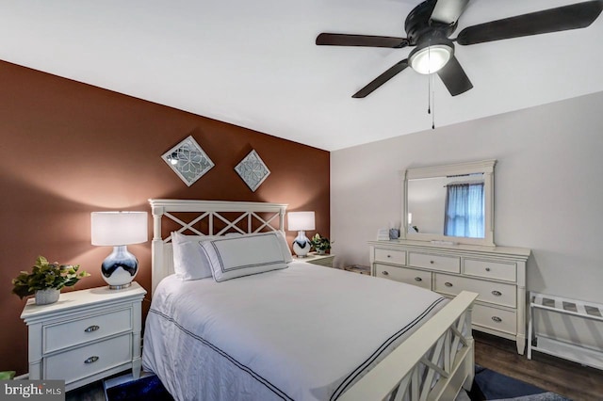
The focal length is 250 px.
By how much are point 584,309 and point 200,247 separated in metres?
3.41

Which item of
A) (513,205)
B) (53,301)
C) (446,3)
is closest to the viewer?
(446,3)

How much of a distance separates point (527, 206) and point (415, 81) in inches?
71.8

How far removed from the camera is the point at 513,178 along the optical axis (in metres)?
2.72

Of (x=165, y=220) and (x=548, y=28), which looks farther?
(x=165, y=220)

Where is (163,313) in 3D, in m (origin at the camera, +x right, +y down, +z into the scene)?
(-1.06, 0.87, 1.95)

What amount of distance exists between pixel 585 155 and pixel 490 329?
186 centimetres

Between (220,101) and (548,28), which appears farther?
(220,101)

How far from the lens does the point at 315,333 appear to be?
123 centimetres

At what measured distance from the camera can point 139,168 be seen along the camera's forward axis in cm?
244

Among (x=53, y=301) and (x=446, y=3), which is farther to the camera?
(x=53, y=301)

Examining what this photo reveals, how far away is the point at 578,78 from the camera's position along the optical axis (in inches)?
81.1

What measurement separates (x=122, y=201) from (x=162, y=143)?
687 mm

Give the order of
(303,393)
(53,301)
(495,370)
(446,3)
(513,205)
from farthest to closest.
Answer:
(513,205) > (495,370) > (53,301) > (446,3) > (303,393)

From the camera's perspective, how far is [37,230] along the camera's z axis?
194 centimetres

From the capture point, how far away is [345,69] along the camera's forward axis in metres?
1.94

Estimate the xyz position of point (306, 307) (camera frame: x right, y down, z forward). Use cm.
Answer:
(3, 66, 156)

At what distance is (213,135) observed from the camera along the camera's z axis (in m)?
2.96

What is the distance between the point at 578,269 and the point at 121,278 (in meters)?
4.03

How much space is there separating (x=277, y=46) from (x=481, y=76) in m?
1.66

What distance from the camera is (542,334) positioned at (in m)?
2.48

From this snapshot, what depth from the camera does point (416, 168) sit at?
341 centimetres

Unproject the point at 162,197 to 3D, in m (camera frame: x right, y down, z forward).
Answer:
(-1.41, -0.03, 2.57)
